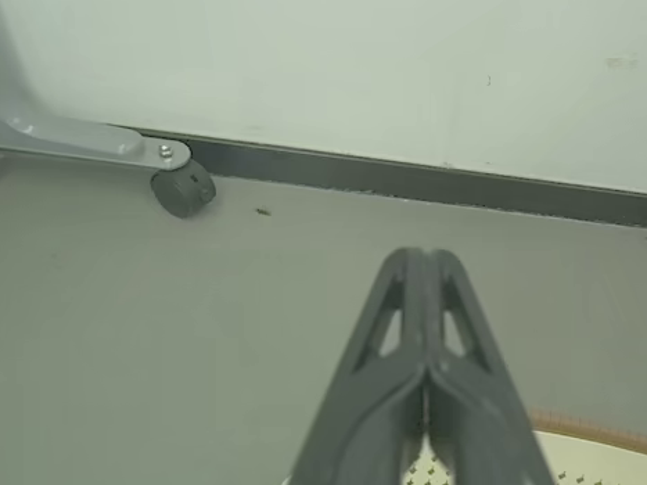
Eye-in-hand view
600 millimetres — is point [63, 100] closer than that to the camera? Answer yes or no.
no
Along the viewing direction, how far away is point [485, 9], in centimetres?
The depth is 65.4 centimetres.
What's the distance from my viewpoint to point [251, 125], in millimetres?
Depth: 797 millimetres.
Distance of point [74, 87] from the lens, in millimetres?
Maybe 793 millimetres.
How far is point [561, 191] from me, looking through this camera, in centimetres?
Close to 79.3 centimetres.
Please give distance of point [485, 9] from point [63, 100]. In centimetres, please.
About 48.5 centimetres.
